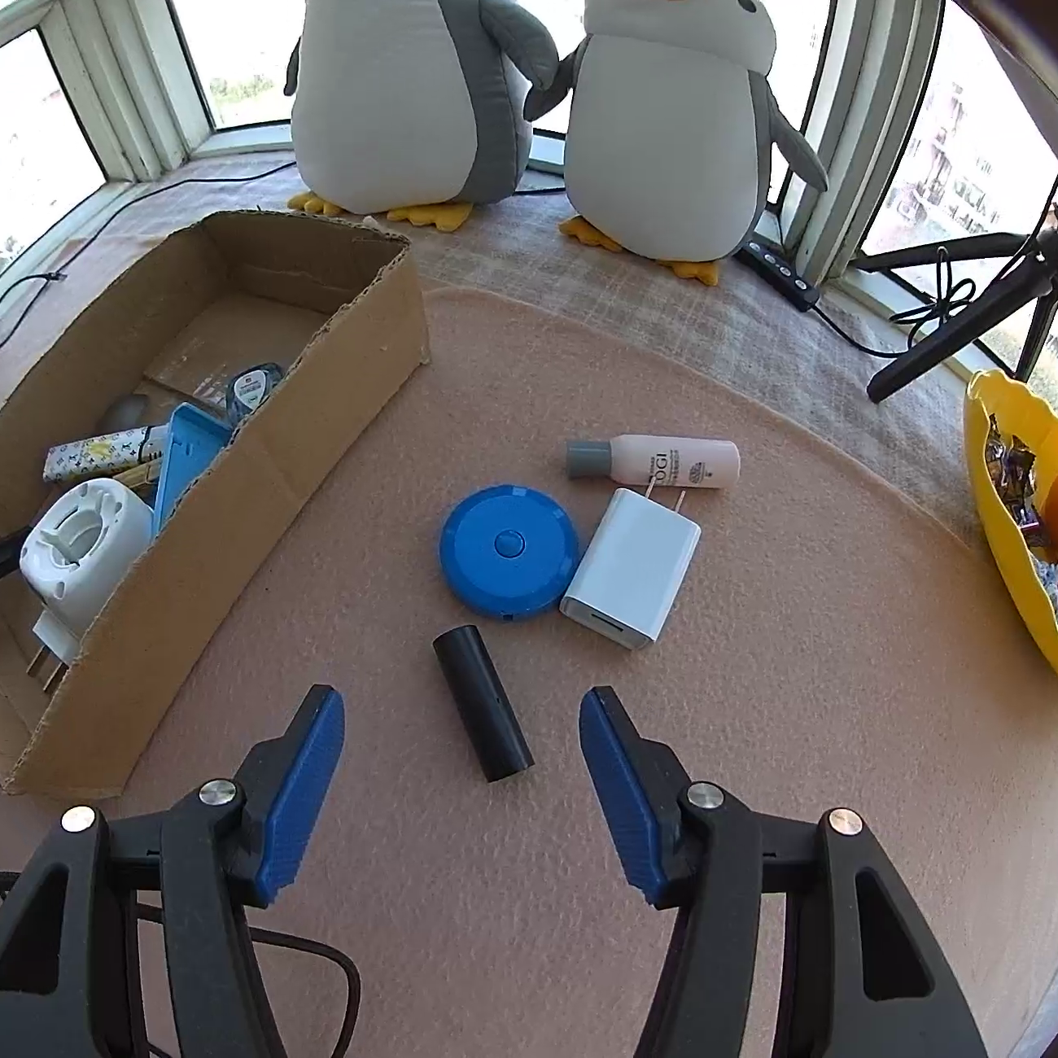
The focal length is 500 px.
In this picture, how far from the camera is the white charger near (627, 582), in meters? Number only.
0.160
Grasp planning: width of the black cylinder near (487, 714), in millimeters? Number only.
16
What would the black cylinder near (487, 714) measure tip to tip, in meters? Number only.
0.051
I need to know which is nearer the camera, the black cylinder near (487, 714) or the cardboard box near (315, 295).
black cylinder
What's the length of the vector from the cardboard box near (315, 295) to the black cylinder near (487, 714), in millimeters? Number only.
225
